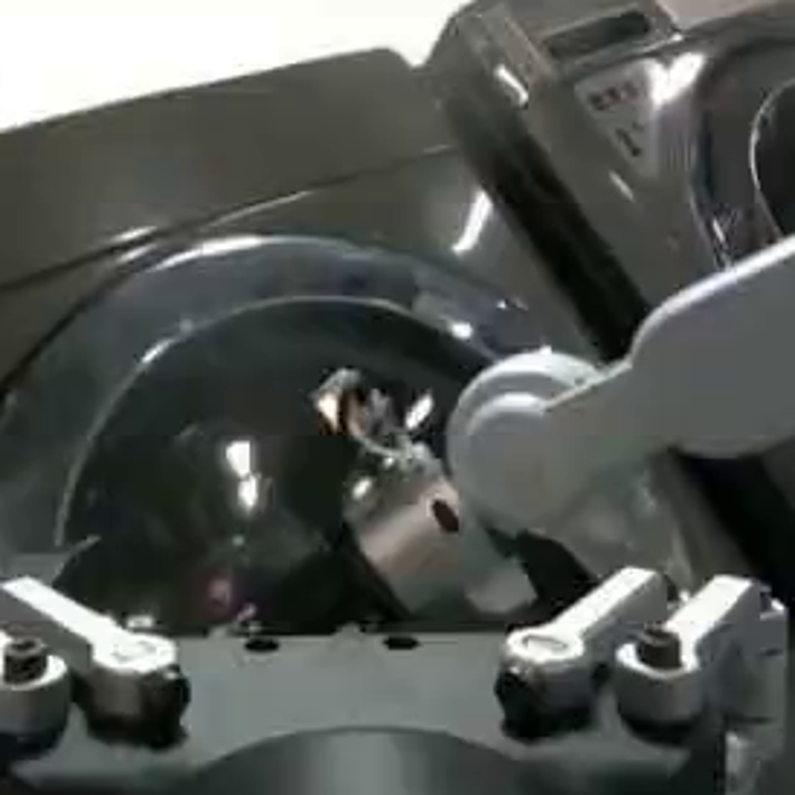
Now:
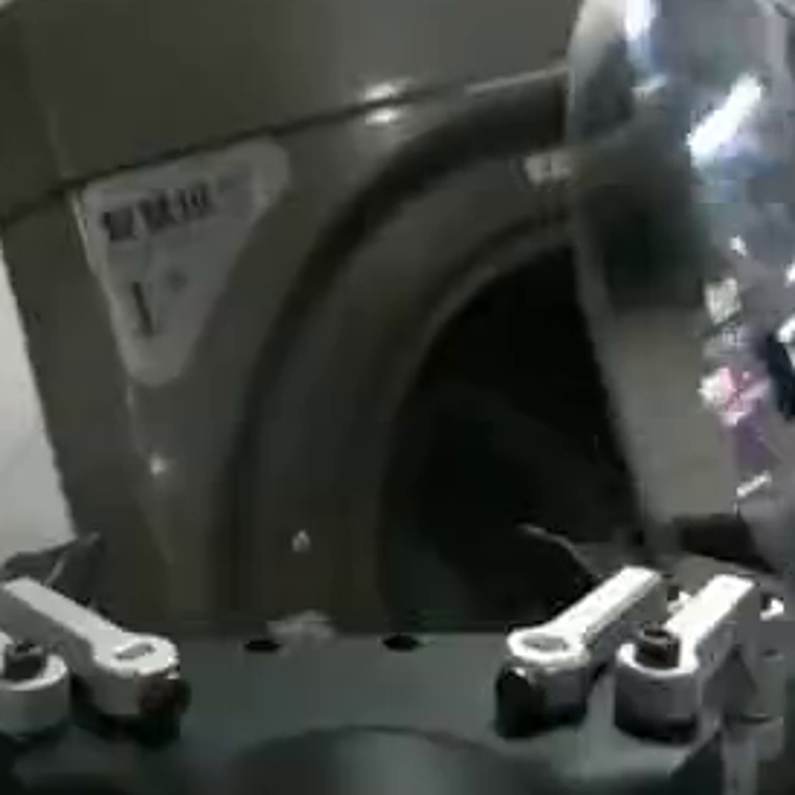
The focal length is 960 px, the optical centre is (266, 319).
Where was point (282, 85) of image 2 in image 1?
out of view
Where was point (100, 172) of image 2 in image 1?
out of view
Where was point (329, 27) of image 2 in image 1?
out of view
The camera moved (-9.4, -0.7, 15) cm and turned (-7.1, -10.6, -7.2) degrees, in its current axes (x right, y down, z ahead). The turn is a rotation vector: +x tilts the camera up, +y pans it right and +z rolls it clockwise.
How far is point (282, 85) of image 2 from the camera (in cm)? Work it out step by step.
Same point in image 1: out of view, so can't triangulate
Estimated depth ≈ 57.7 cm
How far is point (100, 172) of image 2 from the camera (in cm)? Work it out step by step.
Same point in image 1: out of view, so can't triangulate
Estimated depth ≈ 53.8 cm
